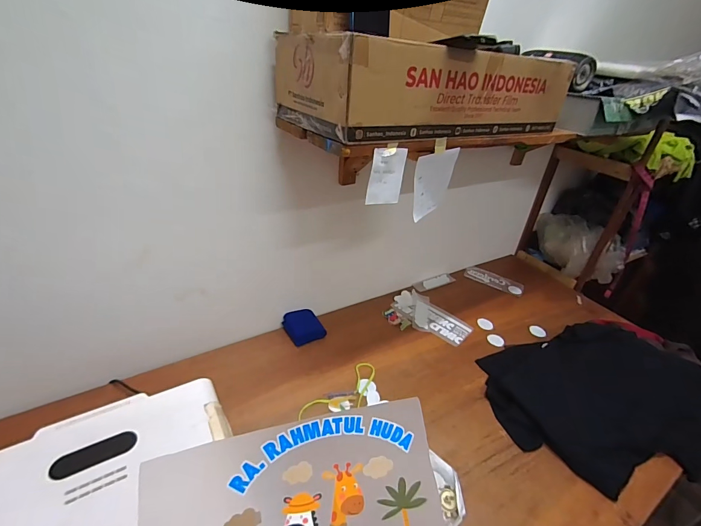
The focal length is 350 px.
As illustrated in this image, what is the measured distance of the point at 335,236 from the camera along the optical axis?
44.20 inches

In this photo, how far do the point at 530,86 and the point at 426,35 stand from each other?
0.862ft

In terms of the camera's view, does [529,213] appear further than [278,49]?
Yes

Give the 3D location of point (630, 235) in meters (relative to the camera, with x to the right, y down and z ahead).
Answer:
(1.140, -0.111, 1.407)

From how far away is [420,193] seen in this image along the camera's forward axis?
0.754 metres

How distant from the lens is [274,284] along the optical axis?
108.9 cm

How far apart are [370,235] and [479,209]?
0.565 meters

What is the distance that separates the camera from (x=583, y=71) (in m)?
0.948

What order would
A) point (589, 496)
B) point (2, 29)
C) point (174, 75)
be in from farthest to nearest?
1. point (589, 496)
2. point (174, 75)
3. point (2, 29)

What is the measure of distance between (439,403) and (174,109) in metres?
0.978

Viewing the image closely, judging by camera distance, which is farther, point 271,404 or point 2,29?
point 271,404

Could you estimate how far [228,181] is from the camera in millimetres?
894

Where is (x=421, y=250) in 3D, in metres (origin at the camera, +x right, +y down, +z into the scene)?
(0.284, -0.051, 1.398)

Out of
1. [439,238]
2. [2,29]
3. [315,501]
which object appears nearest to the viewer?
[315,501]

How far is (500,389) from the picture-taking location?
97.1 centimetres

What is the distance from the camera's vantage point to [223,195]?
2.970ft

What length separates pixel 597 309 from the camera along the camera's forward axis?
1.390 meters

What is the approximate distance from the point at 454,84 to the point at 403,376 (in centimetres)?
77.8

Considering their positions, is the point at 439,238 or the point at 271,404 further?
the point at 439,238

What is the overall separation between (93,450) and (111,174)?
52.2cm

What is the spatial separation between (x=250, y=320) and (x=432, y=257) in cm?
77.5

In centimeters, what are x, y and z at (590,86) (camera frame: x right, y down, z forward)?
(66.6, -48.8, 96.5)

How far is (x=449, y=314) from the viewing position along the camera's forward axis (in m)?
1.296
